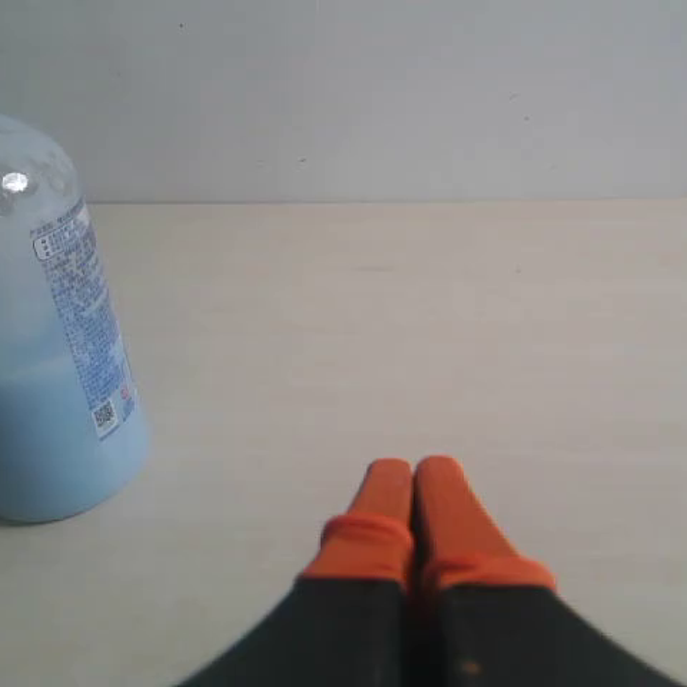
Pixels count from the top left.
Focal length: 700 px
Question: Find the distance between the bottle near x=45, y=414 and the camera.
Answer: 0.327m

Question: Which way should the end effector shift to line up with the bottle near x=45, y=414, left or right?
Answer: left

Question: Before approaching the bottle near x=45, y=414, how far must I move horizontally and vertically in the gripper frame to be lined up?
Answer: left by 0.165m; down by 0.083m

